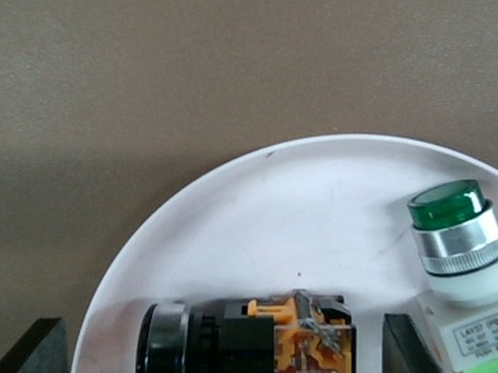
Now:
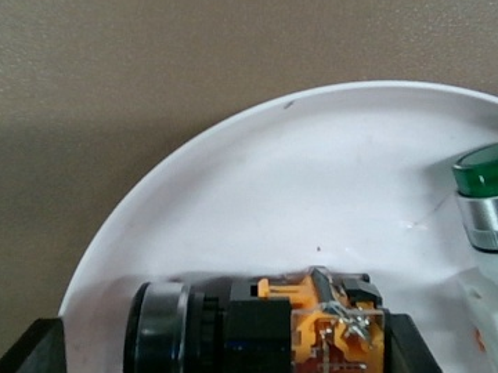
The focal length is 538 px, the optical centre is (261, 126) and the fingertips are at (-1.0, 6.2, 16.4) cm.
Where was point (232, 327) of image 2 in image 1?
[225, 341]
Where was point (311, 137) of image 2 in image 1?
[291, 180]
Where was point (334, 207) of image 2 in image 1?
[312, 239]
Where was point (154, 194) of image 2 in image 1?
[159, 229]
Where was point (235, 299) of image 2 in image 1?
[229, 317]
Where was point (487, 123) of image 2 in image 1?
[438, 166]
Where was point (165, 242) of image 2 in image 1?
[170, 270]
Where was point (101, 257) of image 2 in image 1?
[116, 283]
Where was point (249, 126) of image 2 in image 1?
[237, 172]
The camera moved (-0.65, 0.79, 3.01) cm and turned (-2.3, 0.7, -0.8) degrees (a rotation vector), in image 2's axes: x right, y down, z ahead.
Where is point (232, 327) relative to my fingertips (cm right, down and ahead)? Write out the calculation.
Match in image 1: (225, 341)
Lens distortion: small
Without the rotation = (225, 341) rotated by (2.3, -0.7, 0.8) degrees = (216, 316)
Shift in x = 216 − 232 = -16 px
Pixels from centre = 216 − 261 = -45 px
Depth = (focal length × move right − pixels from centre × move ahead) / shift = (538 × (-0.65) − (-45) × 3.01) / (-16) = (-349.7 − (-135.45)) / (-16) = -214.25 / (-16) = 13.4 cm
Right of the camera = (x − centre x) × depth / focal length = (232 − 261) × 13.4 / 538 = -0.7 cm
Down from the camera = (y − centre y) × depth / focal length = (327 − 126) × 13.4 / 538 = 5.0 cm
From the fingertips = (right, down, depth) − fingertips = (-0.7, 5.0, 13.4) − (-1.0, 6.2, 16.4) = (0.3, -1.2, -3.0) cm
Would the fingertips close on that exact spot? maybe
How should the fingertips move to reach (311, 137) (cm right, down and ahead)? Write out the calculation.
Match in image 1: (291, 180)
Lens distortion: small
Without the rotation = (291, 180) rotated by (2.3, -0.7, 0.8) degrees = (284, 159)
Shift in x = 284 − 311 = -27 px
Pixels from centre = 284 − 261 = 23 px
Depth = (focal length × move right − pixels from centre × move ahead) / shift = (538 × (-0.65) − 23 × 3.01) / (-27) = (-349.7 − 69.23) / (-27) = -418.93 / (-27) = 15.5 cm
Right of the camera = (x − centre x) × depth / focal length = (311 − 261) × 15.5 / 538 = 1.4 cm
Down from the camera = (y − centre y) × depth / focal length = (137 − 126) × 15.5 / 538 = 0.3 cm
From the fingertips = (right, down, depth) − fingertips = (1.4, 0.3, 15.5) − (-1.0, 6.2, 16.4) = (2.4, -5.9, -0.9) cm
Would the fingertips close on that exact spot? no
